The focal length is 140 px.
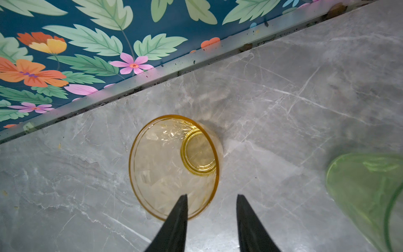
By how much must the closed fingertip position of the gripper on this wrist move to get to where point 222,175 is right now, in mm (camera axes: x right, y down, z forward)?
(18, 20, 105)

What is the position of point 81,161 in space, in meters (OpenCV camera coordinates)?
(-0.238, 0.070, 0.261)

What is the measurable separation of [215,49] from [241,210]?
8.54 inches

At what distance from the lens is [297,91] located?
0.182 meters

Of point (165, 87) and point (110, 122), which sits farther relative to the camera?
point (110, 122)

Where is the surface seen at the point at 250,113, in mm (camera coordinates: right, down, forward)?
(55, -10, 194)

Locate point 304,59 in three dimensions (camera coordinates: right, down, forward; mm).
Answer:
(119, -74, 182)

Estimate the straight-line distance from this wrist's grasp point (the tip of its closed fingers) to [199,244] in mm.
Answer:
157

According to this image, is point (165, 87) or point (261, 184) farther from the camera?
point (165, 87)

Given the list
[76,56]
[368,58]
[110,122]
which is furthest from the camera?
[110,122]

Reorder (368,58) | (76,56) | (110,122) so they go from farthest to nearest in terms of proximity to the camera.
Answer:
(110,122) → (76,56) → (368,58)

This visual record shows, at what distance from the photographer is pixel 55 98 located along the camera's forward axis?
0.274 m

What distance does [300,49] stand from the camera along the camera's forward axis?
18.3cm

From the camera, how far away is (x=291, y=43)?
0.186 m

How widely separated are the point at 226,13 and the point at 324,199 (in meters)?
0.248

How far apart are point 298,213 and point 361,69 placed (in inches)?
7.07

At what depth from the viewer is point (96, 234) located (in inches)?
9.66

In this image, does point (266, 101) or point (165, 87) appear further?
point (165, 87)

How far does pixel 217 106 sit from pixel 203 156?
0.071 m

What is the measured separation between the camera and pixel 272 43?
0.192 meters

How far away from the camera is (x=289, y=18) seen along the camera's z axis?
8.06 inches

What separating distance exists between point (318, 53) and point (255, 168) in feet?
0.518

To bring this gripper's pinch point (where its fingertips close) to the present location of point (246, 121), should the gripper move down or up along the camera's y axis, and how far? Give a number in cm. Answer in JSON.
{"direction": "up", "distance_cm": 5.1}

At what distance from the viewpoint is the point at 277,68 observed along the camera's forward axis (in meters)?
0.189

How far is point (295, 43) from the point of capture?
0.185m

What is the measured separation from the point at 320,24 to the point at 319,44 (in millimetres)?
24

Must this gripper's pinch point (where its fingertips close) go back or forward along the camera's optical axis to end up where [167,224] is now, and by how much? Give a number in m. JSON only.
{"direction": "back", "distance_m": 0.027}
